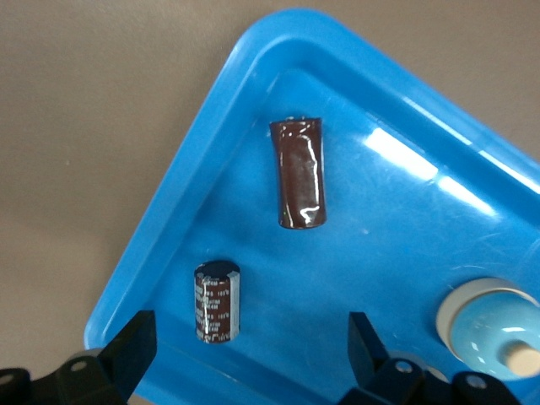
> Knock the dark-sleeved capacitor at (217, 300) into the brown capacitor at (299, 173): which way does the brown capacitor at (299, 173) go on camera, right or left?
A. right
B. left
A.
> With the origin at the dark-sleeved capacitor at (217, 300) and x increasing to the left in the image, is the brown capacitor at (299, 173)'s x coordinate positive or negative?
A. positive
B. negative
B.
